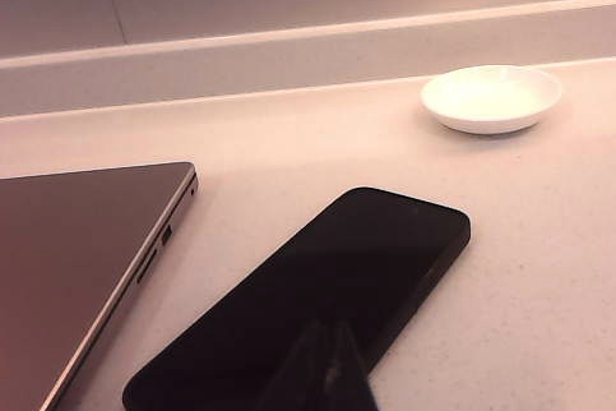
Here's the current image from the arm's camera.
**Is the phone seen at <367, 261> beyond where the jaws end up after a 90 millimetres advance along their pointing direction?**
yes

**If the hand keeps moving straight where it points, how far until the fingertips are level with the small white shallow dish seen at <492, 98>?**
327 millimetres

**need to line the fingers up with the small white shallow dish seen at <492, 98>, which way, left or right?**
right

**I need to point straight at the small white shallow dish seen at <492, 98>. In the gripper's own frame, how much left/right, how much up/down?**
right 85 millimetres; down 135 millimetres

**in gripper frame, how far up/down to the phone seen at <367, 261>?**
down 120 millimetres

